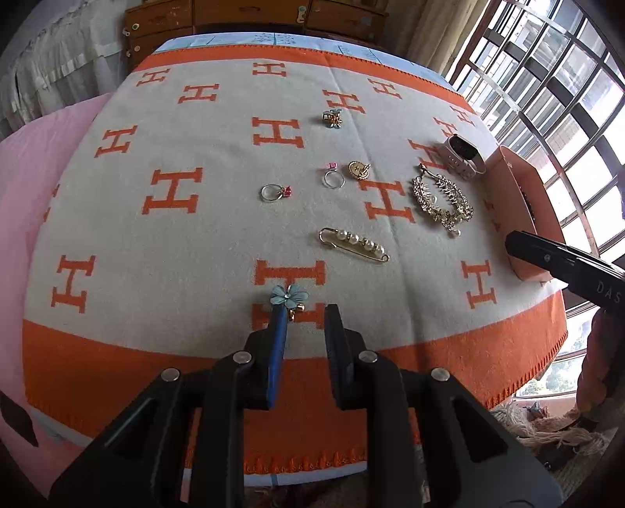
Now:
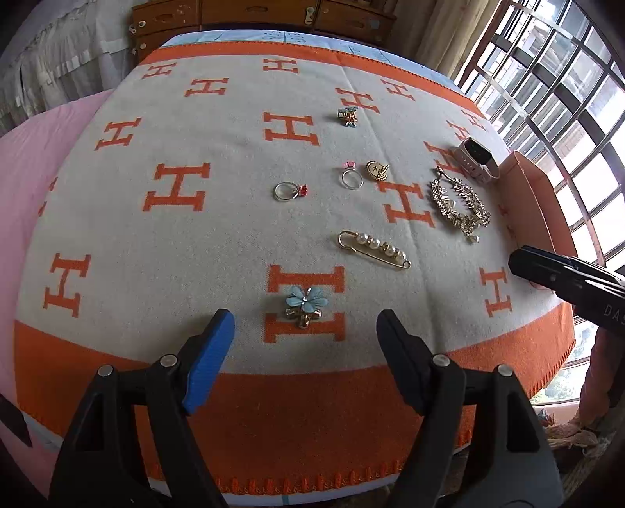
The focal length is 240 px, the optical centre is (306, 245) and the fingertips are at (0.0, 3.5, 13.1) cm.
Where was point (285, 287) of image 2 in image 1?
[271, 280]
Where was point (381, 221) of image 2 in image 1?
[361, 218]
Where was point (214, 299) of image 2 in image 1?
[207, 291]
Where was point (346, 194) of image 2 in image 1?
[328, 193]
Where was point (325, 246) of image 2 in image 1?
[307, 242]
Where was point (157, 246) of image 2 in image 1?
[156, 245]
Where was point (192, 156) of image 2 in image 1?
[186, 162]
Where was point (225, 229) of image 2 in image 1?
[217, 229]
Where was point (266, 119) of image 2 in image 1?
[255, 124]
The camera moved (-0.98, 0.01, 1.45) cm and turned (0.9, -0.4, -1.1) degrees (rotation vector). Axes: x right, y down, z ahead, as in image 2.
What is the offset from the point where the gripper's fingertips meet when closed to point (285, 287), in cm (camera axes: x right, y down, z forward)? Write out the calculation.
In image 1: (271, 280)
Lens distortion: small
With the camera's turn undone = (271, 280) rotated by (-0.9, 0.4, 1.1) degrees = (272, 283)
Parallax in x = 272 - 285 = -13 px
Pixels from centre = 272 - 306 = -34 px
Depth = (focal length × move right - pixels from centre × move ahead) / parallax = (240 × (-0.98) - (-34) × 1.45) / (-13) = (-235.2 - (-49.3)) / (-13) = -185.9 / (-13) = 14.3 cm
Right of the camera = (x - centre x) × depth / focal length = (285 - 306) × 14.3 / 240 = -1.3 cm
Down from the camera = (y - centre y) × depth / focal length = (287 - 245) × 14.3 / 240 = 2.5 cm
Offset = (right, down, depth) - fingertips = (-1.3, 2.5, 14.3) - (0.0, 3.5, 13.1) = (-1.3, -1.0, 1.2) cm
Between the fingers? maybe
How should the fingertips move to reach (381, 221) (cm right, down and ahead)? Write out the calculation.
In image 1: (361, 218)
Lens distortion: small
With the camera's turn undone = (361, 218) rotated by (-0.9, 0.4, 1.1) degrees = (363, 223)
Parallax in x = 363 - 381 = -18 px
Pixels from centre = 363 - 306 = 57 px
Depth = (focal length × move right - pixels from centre × move ahead) / parallax = (240 × (-0.98) - 57 × 1.45) / (-18) = (-235.2 - 82.65) / (-18) = -317.85 / (-18) = 17.7 cm
Right of the camera ≈ 5.8 cm
Down from the camera ≈ -1.8 cm
Offset = (right, down, depth) - fingertips = (5.8, -1.8, 17.7) - (0.0, 3.5, 13.1) = (5.8, -5.3, 4.6) cm
Between the fingers? no
